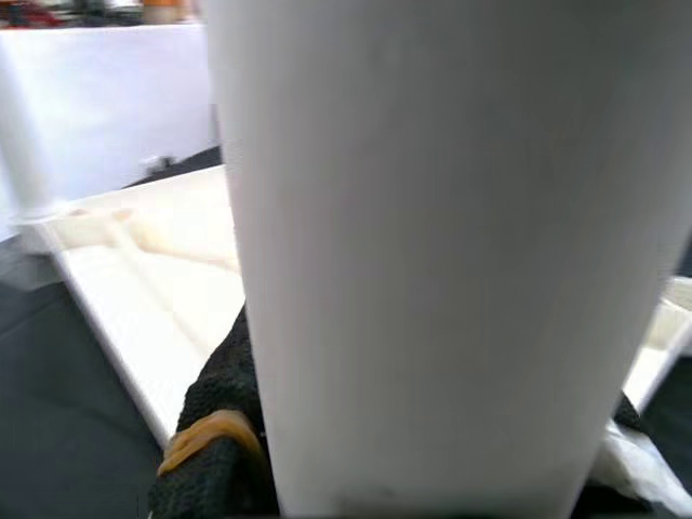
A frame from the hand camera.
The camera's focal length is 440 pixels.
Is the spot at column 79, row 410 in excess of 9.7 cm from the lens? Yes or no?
Yes
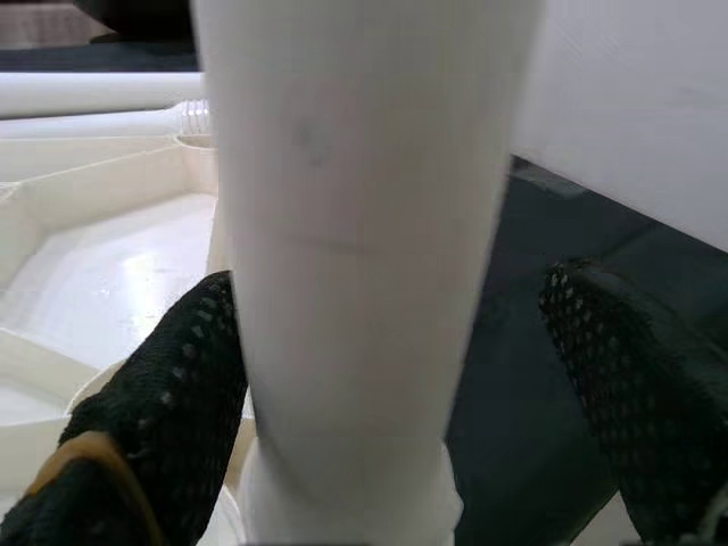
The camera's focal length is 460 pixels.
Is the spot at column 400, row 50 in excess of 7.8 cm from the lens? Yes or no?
No
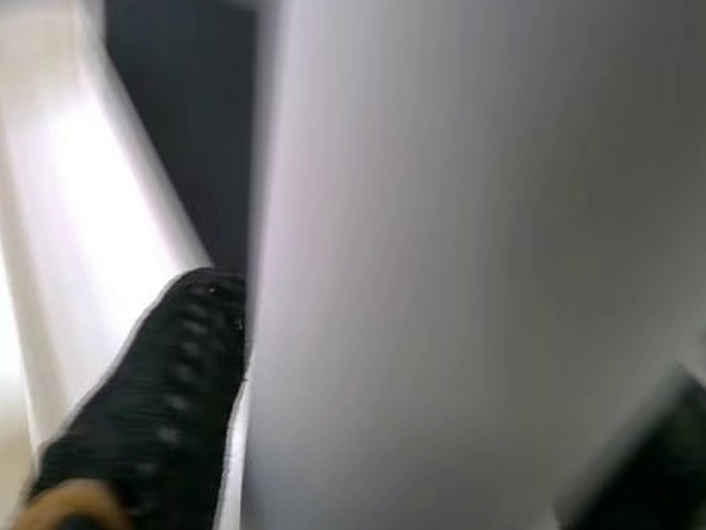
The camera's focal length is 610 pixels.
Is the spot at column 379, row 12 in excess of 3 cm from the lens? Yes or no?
Yes
